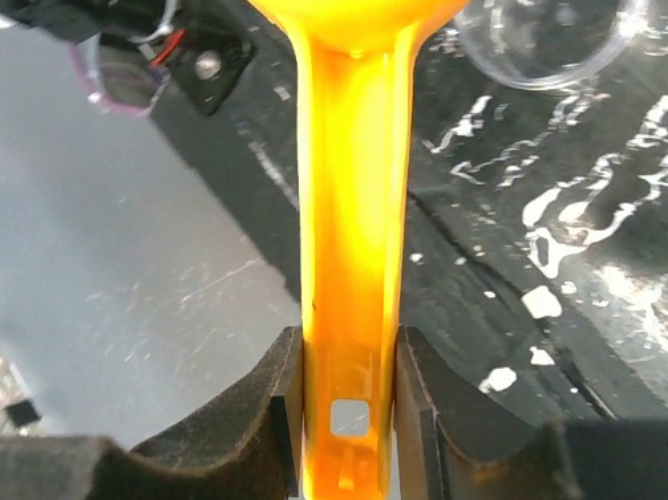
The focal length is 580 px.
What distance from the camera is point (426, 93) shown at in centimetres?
34.6

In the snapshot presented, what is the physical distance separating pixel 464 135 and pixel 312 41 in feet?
0.804

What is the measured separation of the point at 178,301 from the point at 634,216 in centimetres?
35.8

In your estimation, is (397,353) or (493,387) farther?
(493,387)

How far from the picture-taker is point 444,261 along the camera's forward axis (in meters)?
0.358

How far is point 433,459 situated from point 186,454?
0.106 feet

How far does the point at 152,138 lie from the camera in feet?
1.593

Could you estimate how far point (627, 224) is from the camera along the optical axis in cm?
29.3

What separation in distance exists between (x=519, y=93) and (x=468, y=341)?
0.150m

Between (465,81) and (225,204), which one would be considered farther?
(225,204)

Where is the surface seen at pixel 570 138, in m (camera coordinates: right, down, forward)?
(0.127, -0.060, 0.303)

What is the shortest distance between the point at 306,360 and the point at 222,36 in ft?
1.169

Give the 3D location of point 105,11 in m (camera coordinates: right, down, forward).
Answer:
(-0.149, -0.156, 0.383)

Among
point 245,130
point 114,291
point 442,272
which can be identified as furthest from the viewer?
point 114,291

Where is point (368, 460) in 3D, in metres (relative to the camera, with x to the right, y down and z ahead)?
(0.008, 0.050, 0.134)

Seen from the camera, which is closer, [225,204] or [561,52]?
[561,52]

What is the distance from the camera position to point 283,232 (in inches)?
16.52

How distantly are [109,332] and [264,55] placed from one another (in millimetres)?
310

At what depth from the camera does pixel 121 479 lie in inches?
1.55

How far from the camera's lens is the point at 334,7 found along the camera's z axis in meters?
0.099

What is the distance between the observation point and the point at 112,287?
546 mm

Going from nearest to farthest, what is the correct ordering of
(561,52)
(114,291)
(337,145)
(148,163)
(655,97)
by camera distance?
(337,145) → (655,97) → (561,52) → (148,163) → (114,291)

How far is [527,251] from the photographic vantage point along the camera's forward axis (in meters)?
0.324
